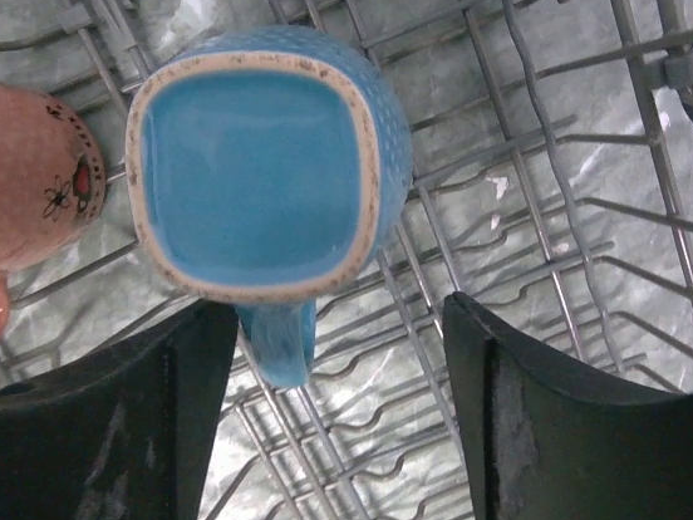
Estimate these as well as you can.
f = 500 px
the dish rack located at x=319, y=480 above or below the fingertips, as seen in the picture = below
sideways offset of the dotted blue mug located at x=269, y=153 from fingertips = 1.4 centimetres left
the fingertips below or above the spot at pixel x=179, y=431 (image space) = above
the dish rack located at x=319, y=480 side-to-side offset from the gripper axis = 1.6 centimetres left
